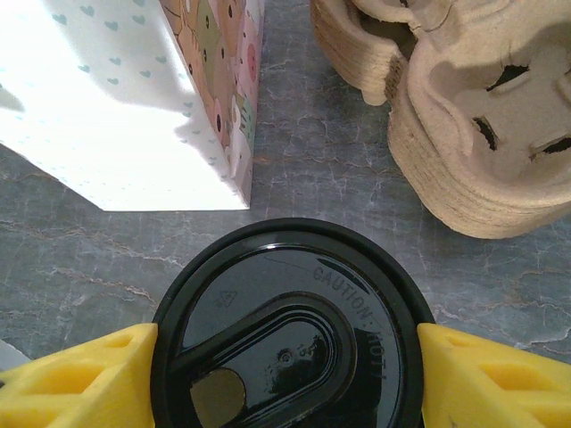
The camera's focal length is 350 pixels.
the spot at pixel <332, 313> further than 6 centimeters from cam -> yes
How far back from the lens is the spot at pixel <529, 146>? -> 17.9 centimeters
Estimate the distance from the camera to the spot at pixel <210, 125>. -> 15.6 centimeters
